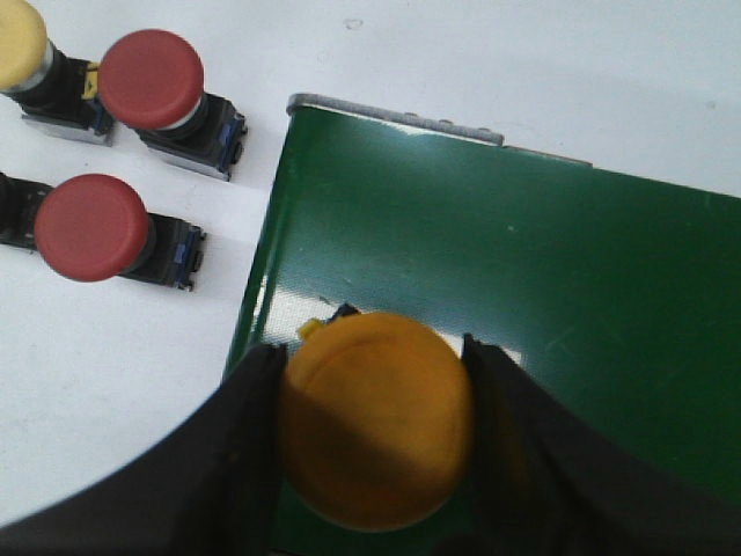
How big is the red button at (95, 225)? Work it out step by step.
Physical span ≈ 3.8 cm
Endpoints: (40, 253), (142, 202)
Apparent span = √((142 − 40)² + (253 − 202)²) = 114 px
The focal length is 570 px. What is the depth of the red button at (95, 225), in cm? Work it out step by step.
Distance = focal length × physical span ÷ apparent span = 570 × 3.8 ÷ 114 = 19.0 cm
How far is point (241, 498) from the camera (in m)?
0.084
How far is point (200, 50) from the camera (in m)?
0.287
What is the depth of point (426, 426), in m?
0.105
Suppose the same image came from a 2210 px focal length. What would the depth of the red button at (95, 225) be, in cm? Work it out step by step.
Distance = focal length × physical span ÷ apparent span = 2210 × 3.8 ÷ 114 = 73.7 cm
